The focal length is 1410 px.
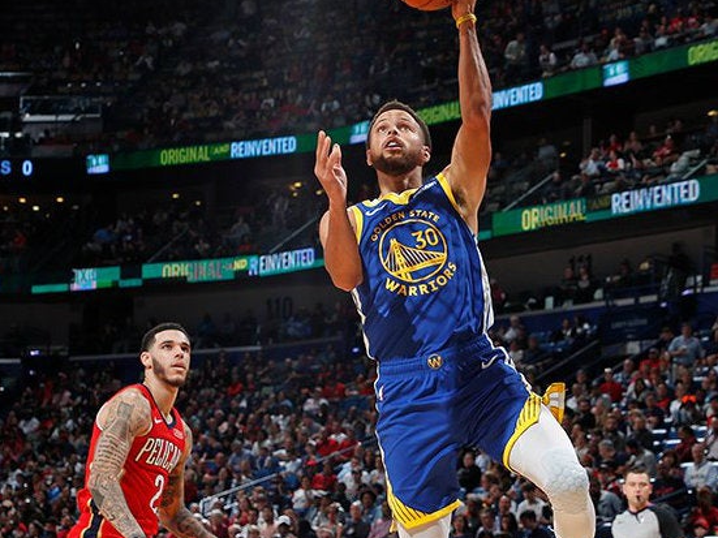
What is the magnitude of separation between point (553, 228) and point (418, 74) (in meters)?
6.93

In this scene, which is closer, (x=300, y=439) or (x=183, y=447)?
(x=183, y=447)

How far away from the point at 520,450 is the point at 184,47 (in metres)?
38.2

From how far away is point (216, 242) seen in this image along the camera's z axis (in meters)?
37.8

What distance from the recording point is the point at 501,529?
1881 cm

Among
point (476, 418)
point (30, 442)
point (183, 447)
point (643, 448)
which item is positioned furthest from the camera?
point (30, 442)

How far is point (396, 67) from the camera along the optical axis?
3665 centimetres

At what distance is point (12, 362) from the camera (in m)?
39.9

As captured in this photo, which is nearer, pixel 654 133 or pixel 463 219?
pixel 463 219

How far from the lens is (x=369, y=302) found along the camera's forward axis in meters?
6.55

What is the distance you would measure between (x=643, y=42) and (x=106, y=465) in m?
24.6

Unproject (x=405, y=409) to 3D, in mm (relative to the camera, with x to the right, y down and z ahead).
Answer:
(212, 636, 6373)

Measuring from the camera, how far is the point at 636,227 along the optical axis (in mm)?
31542

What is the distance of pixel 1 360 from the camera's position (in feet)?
131

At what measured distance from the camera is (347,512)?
22.9 metres

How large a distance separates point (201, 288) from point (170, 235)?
2842 mm

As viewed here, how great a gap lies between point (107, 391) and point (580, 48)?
14.6 metres

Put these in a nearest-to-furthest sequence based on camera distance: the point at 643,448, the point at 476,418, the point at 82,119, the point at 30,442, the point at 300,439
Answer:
the point at 476,418 → the point at 643,448 → the point at 300,439 → the point at 30,442 → the point at 82,119

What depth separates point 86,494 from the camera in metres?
7.63

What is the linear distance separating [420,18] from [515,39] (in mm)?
4489

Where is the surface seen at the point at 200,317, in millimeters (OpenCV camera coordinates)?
(-4618, 1405, 41397)

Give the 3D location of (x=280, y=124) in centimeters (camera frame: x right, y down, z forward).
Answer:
(-204, -379, 3715)

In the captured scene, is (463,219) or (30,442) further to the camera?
(30,442)
